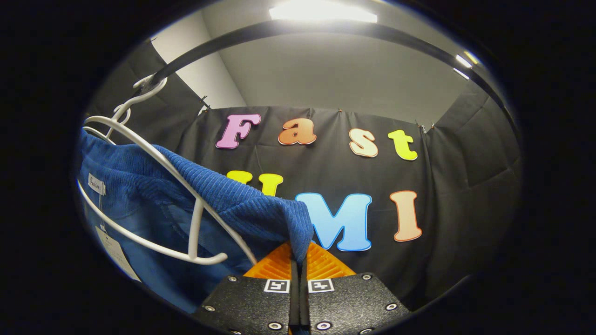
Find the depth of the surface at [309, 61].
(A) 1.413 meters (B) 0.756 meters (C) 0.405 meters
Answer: A
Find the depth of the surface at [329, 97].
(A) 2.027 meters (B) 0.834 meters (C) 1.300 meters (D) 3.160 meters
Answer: A
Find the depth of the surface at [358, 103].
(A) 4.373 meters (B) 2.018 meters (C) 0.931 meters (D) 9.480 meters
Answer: B
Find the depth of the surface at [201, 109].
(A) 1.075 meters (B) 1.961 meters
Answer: A
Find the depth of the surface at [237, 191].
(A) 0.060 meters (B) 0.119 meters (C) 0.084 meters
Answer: B
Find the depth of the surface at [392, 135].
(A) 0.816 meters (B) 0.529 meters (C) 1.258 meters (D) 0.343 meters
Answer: A
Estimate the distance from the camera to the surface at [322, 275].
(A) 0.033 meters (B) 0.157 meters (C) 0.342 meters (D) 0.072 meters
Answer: D
